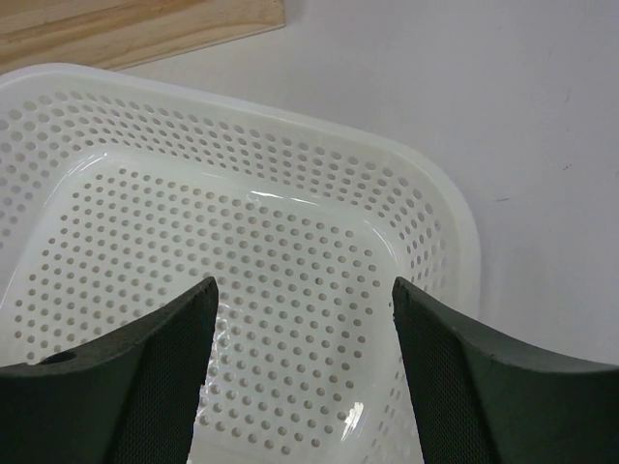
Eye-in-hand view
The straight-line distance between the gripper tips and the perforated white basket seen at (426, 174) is 115 mm.
